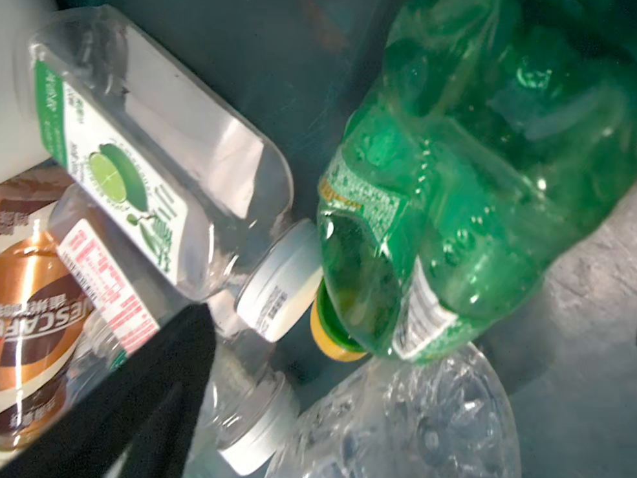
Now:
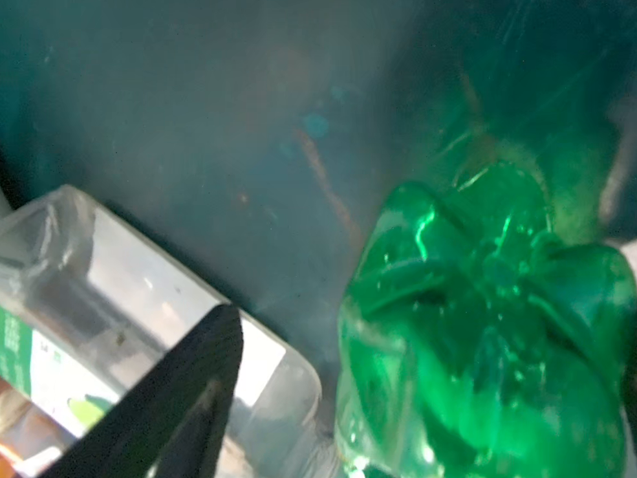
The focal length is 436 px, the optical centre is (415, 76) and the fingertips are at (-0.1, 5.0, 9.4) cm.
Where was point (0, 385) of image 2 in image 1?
[57, 194]
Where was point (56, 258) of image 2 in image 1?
[98, 69]
